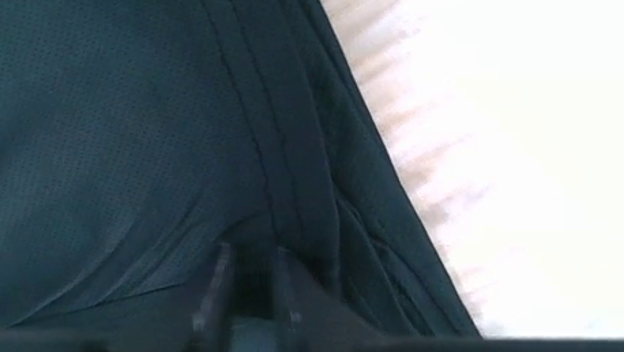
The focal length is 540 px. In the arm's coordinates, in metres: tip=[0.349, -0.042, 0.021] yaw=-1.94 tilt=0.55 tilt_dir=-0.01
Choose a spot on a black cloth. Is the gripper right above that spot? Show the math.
Black cloth: at (105, 92)
Going straight down, the gripper lands at: (255, 252)
Error right in the image ≈ -0.042 m
Error up in the image ≈ 0.045 m
Image right, in the arm's axes = (cos(yaw), sin(yaw)) = (cos(-1.94), sin(-1.94)) = (-0.361, -0.933)
Image up, in the arm's axes = (-sin(yaw), cos(yaw)) = (0.933, -0.361)
Move = error right × image right + error up × image up = -0.042 × (-0.361, -0.933) + 0.045 × (0.933, -0.361) = (0.057, 0.023) m
New position = tip + move = (0.349, -0.042) + (0.057, 0.023) = (0.406, -0.019) m
Length of the move = √(0.057² + 0.023²) = 0.061 m
Lined up (within 0.02 m)? 0.061 ≥ 0.02, so no
